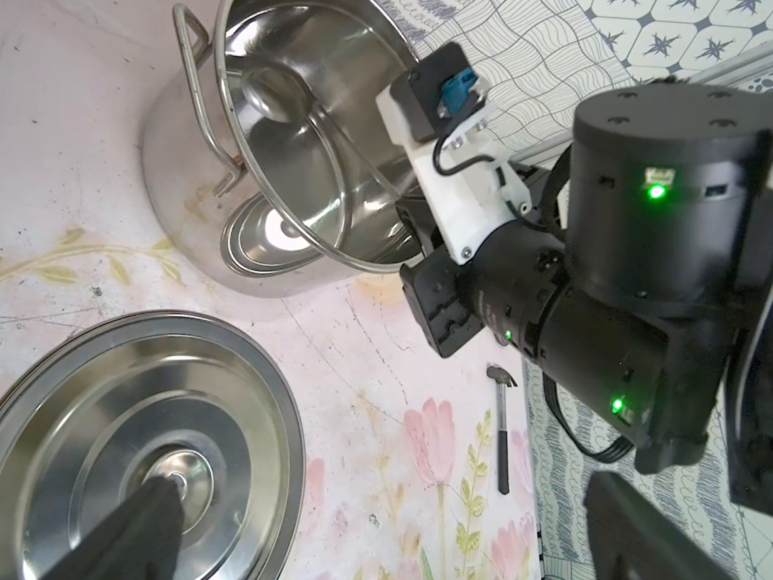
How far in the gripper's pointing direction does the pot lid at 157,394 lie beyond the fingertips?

About 21.8 centimeters

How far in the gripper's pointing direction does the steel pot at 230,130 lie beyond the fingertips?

About 22.9 centimeters

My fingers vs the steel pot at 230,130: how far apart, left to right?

Left: 9.7 centimeters

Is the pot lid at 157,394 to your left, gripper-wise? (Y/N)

Y

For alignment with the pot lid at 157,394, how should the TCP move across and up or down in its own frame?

Left: 18.3 centimeters, then down: 18.4 centimeters

